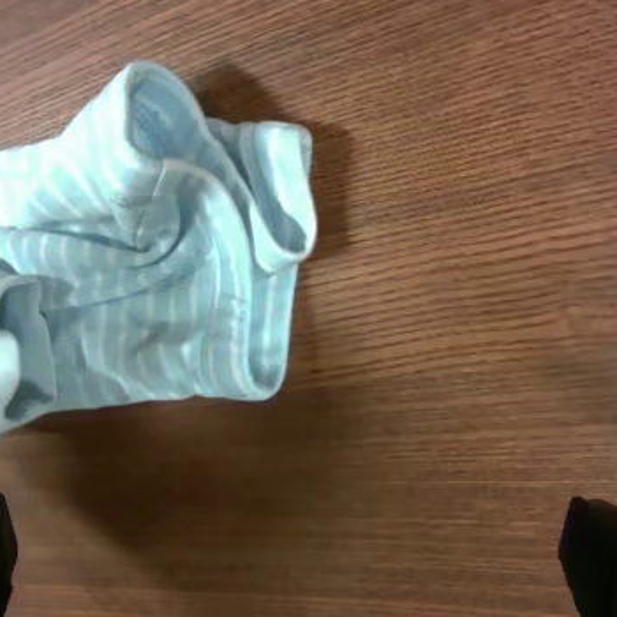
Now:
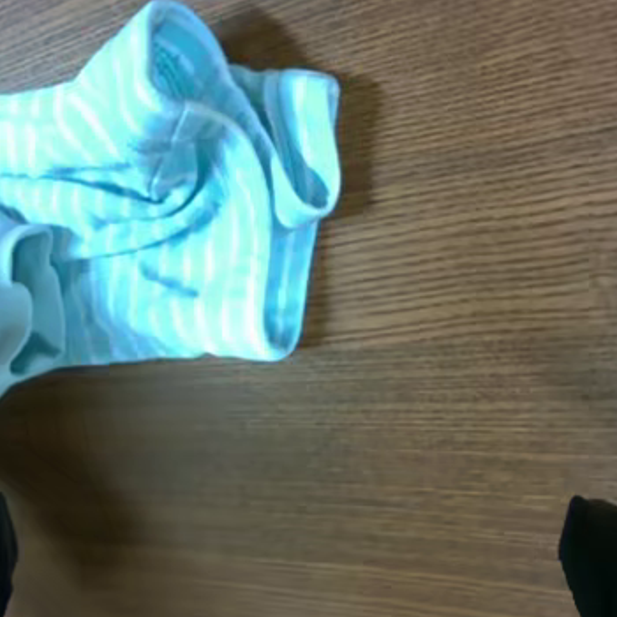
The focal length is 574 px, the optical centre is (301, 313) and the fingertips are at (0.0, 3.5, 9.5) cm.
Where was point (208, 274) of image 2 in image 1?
[193, 318]
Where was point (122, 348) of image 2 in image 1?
[113, 391]
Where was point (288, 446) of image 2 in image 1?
[279, 483]
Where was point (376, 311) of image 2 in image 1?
[359, 347]
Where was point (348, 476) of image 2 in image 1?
[339, 511]
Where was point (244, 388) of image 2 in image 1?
[235, 426]
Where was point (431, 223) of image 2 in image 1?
[406, 261]
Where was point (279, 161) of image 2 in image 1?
[257, 209]
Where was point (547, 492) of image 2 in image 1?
[533, 519]
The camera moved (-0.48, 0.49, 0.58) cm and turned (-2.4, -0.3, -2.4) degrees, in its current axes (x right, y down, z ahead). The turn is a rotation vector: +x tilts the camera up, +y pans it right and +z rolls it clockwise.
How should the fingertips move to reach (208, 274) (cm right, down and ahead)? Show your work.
Match in image 1: (193, 318)
Lens distortion: small
Without the rotation = (193, 318) rotated by (2.4, 0.3, 2.4) degrees = (196, 289)
Disparity in y = 289 − 274 = 15 px
Pixels from centre = 289 − 313 = -24 px
Depth = (focal length × move down − pixels from centre × move ahead) / disparity = (574 × 0.49 − (-24) × 0.58) / 15 = (281.26 − (-13.92)) / 15 = 295.18 / 15 = 19.7 cm
Right of the camera = (x − centre x) × depth / focal length = (208 − 301) × 19.7 / 574 = -3.2 cm
Down from the camera = (y − centre y) × depth / focal length = (274 − 313) × 19.7 / 574 = -1.3 cm
Offset = (right, down, depth) − fingertips = (-3.2, -1.3, 19.7) − (0.0, 3.5, 9.5) = (-3.2, -4.8, 10.2) cm
Between the fingers? no
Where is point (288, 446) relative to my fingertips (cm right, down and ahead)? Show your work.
Match in image 1: (279, 483)
Lens distortion: small
Without the rotation = (279, 483) rotated by (2.4, 0.3, 2.4) degrees = (276, 456)
Disparity in x = 276 − 288 = -12 px
Pixels from centre = 276 − 301 = -25 px
Depth = (focal length × move right − pixels from centre × move ahead) / disparity = (574 × (-0.48) − (-25) × 0.58) / (-12) = (-275.52 − (-14.5)) / (-12) = -261.02 / (-12) = 21.8 cm
Right of the camera = (x − centre x) × depth / focal length = (288 − 301) × 21.8 / 574 = -0.5 cm
Down from the camera = (y − centre y) × depth / focal length = (446 − 313) × 21.8 / 574 = 5.1 cm
Offset = (right, down, depth) − fingertips = (-0.5, 5.1, 21.8) − (0.0, 3.5, 9.5) = (-0.5, 1.6, 12.3) cm
Between the fingers? no
